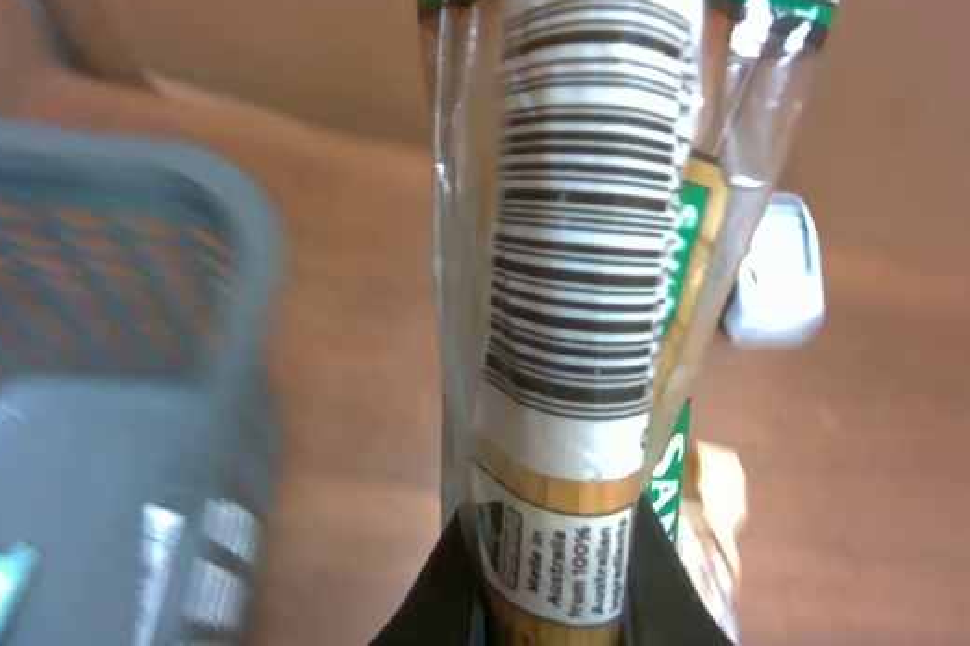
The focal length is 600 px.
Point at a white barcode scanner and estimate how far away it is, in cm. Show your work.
Location: (776, 304)
Edges: (763, 347), (808, 216)
Span in the image = √((808 − 763)² + (347 − 216)²) = 139 px
Physical span ≈ 14.3 cm
Depth = focal length × physical span ÷ span in the image = 600 × 14.3 ÷ 139 = 61.7 cm
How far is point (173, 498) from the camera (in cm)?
44.9
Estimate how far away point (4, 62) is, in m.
0.608
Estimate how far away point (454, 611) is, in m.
0.062
